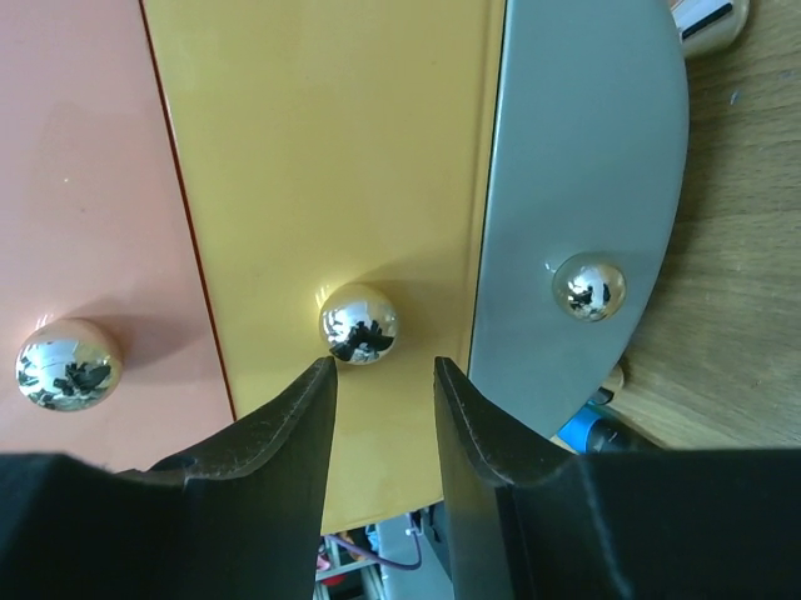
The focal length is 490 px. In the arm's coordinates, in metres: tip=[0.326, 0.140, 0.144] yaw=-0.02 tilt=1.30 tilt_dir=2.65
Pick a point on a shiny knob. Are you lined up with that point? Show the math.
Shiny knob: pixel (70, 361)
Where the gripper would land if it went straight down: (522, 343)
Error right in the image ≈ 0.004 m
Error up in the image ≈ 0.018 m, ignoring height (the point only appears below the landing spot because of the viewpoint)
Image right, in the arm's axes = (cos(yaw), sin(yaw)) = (cos(-0.02), sin(-0.02)) = (1.000, -0.020)
Image up, in the arm's axes = (-sin(yaw), cos(yaw)) = (0.020, 1.000)
Move = error right × image right + error up × image up = 0.004 × (1.000, -0.020) + 0.018 × (0.020, 1.000) = (0.004, 0.018) m
Goal = tip + move = (0.326, 0.140) + (0.004, 0.018) = (0.330, 0.158) m
Length of the move = √(0.004² + 0.018²) = 0.018 m
Lined up (within 0.02 m)? 0.018 < 0.02, so yes
